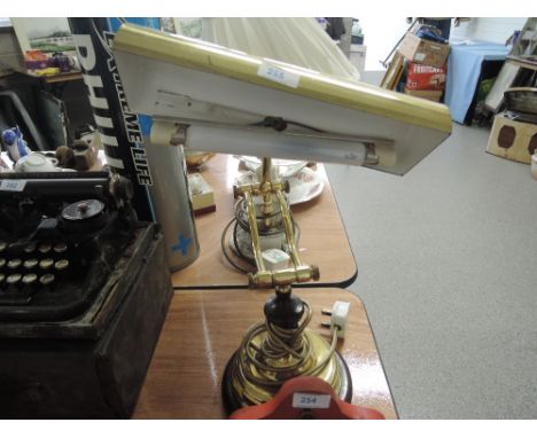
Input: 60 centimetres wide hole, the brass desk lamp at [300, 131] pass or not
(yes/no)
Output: Yes.
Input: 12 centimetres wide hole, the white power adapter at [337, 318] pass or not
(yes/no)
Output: Yes.
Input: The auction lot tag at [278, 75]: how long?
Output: 4.4 centimetres.
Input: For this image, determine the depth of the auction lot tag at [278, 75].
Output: 48.3 centimetres.
